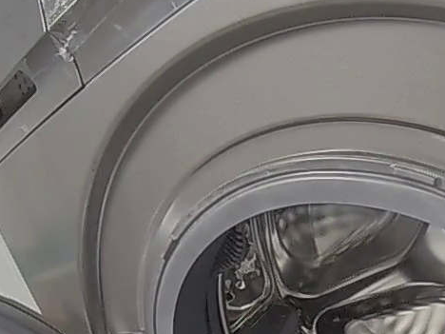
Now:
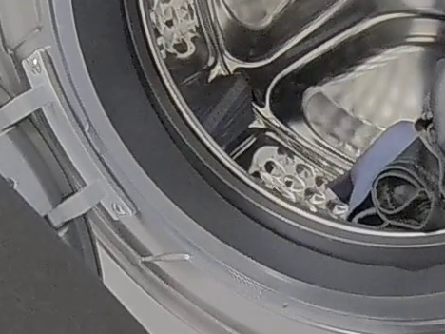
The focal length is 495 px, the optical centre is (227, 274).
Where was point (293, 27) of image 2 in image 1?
[342, 273]
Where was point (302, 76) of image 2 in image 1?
[347, 312]
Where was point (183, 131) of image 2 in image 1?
out of view
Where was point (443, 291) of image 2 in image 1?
out of view
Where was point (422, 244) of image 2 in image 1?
out of view
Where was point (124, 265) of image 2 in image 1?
out of view
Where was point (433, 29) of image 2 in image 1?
out of view
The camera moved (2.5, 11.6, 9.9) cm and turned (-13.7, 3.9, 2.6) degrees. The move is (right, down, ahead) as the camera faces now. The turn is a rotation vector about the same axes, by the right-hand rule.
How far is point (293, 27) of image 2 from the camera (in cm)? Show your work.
In image 1: (342, 273)
Lens distortion: too large to triangulate
Estimated depth ≈ 49.9 cm
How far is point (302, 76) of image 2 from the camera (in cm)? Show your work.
In image 1: (347, 312)
Lens distortion: too large to triangulate
Estimated depth ≈ 53.5 cm
